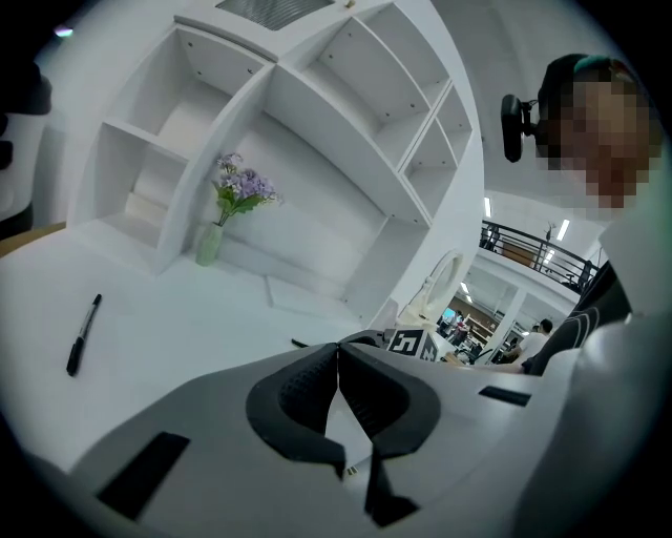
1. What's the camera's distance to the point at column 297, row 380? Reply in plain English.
Its depth is about 2.4 in.
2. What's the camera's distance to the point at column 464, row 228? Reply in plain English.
Its depth is about 54.5 in.
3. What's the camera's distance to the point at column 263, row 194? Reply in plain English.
Its depth is about 13.2 in.
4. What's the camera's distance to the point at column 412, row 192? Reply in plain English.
Its depth is about 18.6 in.
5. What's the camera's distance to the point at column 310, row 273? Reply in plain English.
Its depth is about 27.5 in.
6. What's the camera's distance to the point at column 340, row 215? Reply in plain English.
Its depth is about 26.0 in.
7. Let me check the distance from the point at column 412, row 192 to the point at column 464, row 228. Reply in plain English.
About 56.5 in, straight-line.
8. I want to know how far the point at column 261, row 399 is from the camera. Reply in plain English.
Roughly 1.7 in.
